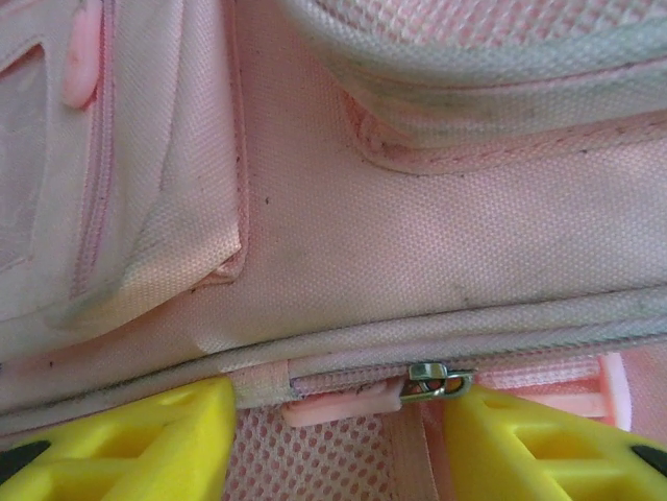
**What's the distance from my viewpoint to the spot at (451, 279)?**
74 millimetres

**How far does the camera sit from the spot at (440, 428)?**
90 millimetres

**What's the range from the camera to the spot at (595, 130)?**
72 millimetres

**Could you check if the spot at (445, 280) is closer to the camera than 130 millimetres?**
yes

**How far do you reckon the spot at (595, 130) is from the spot at (120, 333)?**
99 millimetres

**Depth estimate for the spot at (626, 258), please.**
70 millimetres

